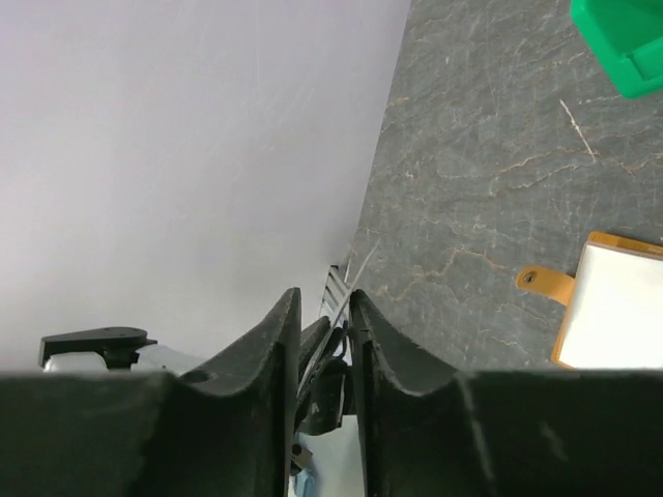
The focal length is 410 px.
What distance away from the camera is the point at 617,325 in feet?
0.876

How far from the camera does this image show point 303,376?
0.174m

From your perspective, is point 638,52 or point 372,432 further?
point 638,52

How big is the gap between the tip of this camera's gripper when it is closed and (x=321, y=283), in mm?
672

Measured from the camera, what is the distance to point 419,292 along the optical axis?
50.7 cm

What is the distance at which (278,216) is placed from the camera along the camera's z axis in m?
0.744

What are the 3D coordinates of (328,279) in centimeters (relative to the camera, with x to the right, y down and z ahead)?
(-0.2, 5.8, 81.5)

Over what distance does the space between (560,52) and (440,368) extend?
366 mm

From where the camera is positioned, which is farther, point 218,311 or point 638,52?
point 218,311

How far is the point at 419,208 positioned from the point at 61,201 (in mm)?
549

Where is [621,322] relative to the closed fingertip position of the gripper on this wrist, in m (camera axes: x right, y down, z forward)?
(0.194, 0.030, 0.116)

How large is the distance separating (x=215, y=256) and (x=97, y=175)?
0.752 ft

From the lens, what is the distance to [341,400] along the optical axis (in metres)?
0.491

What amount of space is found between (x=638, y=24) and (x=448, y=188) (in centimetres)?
24.3

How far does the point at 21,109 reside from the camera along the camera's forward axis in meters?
0.575

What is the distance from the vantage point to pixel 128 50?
1.926ft

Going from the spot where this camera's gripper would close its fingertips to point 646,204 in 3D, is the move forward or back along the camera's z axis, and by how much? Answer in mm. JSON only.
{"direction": "forward", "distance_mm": 113}

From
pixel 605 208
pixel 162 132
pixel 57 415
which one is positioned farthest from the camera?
pixel 162 132

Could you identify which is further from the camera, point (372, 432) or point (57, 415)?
point (372, 432)

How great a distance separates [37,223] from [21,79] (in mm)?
212

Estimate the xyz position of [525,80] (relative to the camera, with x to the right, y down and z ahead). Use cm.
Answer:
(18.2, -15.7, 37.3)

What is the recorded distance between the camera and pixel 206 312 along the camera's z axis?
77.2 cm

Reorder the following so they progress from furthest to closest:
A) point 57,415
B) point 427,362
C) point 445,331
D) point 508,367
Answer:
point 445,331
point 508,367
point 427,362
point 57,415

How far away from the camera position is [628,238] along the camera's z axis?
0.268 meters

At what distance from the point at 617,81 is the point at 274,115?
1.709ft

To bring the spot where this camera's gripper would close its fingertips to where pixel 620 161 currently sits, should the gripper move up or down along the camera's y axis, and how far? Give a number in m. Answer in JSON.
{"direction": "up", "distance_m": 0.080}

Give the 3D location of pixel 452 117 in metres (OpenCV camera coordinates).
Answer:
(0.144, -0.156, 0.476)
